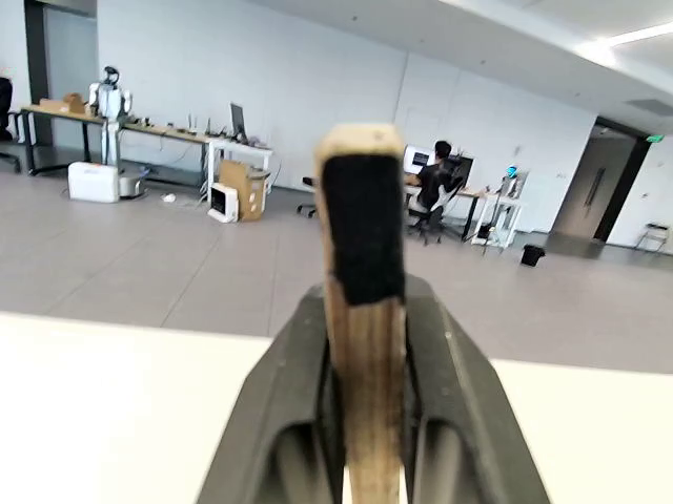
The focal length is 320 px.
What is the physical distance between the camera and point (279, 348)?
0.067 meters

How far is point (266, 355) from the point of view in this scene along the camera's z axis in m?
0.068

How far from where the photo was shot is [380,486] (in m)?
0.082

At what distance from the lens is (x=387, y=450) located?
7.5cm

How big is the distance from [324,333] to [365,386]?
0.014 metres

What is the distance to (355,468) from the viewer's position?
0.259ft

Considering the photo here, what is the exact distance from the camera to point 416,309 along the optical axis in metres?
0.073

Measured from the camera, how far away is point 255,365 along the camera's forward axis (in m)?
0.067

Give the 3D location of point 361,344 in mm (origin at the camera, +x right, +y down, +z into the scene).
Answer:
(2, 15, 62)

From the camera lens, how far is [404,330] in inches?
2.70

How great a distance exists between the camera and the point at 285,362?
61 mm

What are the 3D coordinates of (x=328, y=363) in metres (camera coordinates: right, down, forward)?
(-0.004, 0.019, 0.064)

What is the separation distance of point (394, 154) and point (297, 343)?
41mm

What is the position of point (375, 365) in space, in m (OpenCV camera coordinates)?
(0.005, 0.019, 0.064)

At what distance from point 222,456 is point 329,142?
0.058 m

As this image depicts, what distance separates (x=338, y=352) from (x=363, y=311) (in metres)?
0.010
